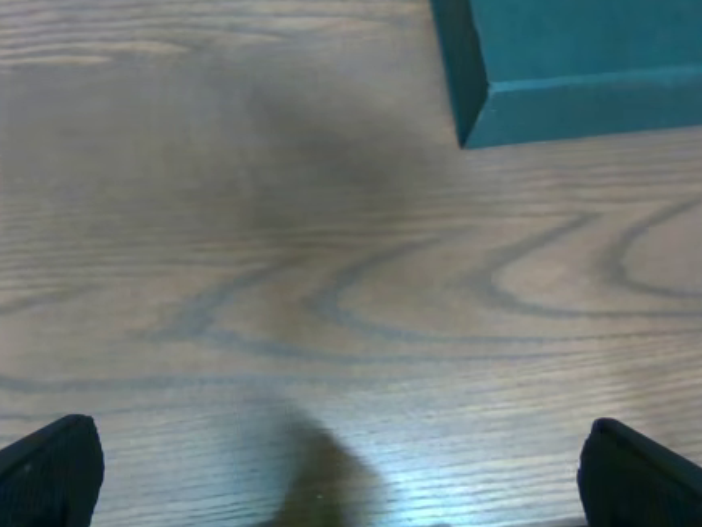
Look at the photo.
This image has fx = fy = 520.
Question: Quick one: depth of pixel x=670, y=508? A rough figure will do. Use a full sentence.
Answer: Pixel x=670, y=508 sits 7 cm from the camera.

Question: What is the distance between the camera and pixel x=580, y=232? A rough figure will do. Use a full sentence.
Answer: The z-distance from the camera to pixel x=580, y=232 is 38 cm.

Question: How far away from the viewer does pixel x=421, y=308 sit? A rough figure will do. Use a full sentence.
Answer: The distance between the lens and pixel x=421, y=308 is 36 cm.

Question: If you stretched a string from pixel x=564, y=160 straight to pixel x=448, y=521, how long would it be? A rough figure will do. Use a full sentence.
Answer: The direct distance between pixel x=564, y=160 and pixel x=448, y=521 works out to 27 cm.

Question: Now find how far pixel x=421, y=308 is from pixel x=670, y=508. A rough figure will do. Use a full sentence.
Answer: The Euclidean distance from pixel x=670, y=508 to pixel x=421, y=308 measures 29 cm.

